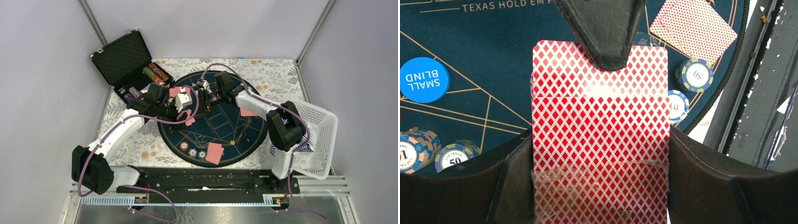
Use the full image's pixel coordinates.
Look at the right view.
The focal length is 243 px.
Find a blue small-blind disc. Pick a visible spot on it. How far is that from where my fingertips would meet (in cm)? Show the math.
Where the fingertips would meet: pixel (605, 121), depth ≈ 14.9 cm
Blue small-blind disc: pixel (423, 78), depth ≈ 26.1 cm
Ahead = object depth - fingertip depth = 26.1 - 14.9 = 11.2 cm
Right of the fingertips ≈ -19.9 cm
Down from the fingertips ≈ -3.2 cm
Distance = √(ahead² + right² + down²) = √(11.2² + (-19.9)² + (-3.2)²) = 23.1 cm
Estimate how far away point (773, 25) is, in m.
0.327
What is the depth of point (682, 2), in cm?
30.2
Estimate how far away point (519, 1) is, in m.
0.277
